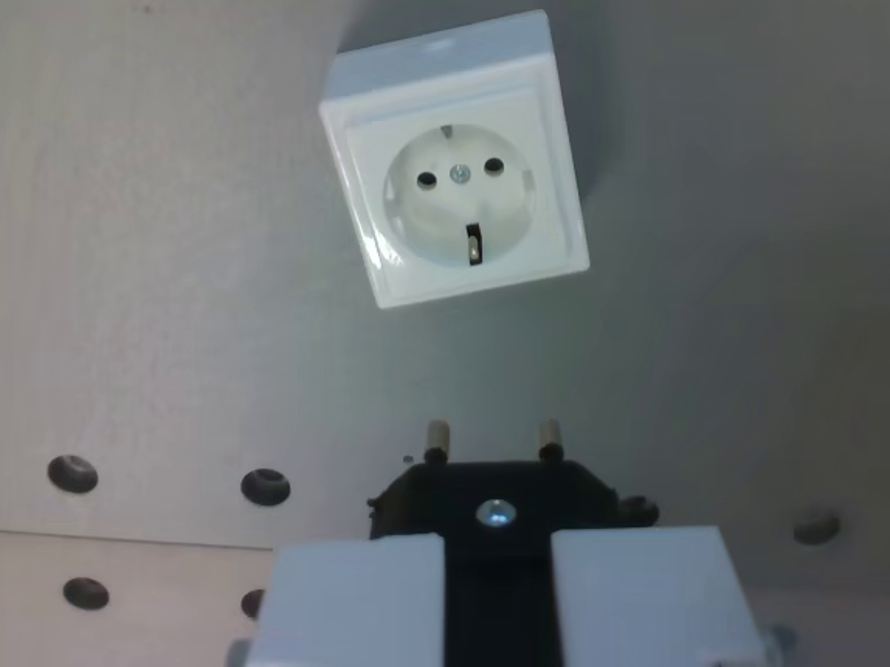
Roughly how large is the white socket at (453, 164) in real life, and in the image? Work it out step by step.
Physical span ≈ 7.1 cm
Edges: (428, 35), (477, 288)
Span in pixels = √((477 - 428)² + (288 - 35)²) = 258 px
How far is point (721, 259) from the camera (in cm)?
30.7
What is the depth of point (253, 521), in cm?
35.8
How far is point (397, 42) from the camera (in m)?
0.266
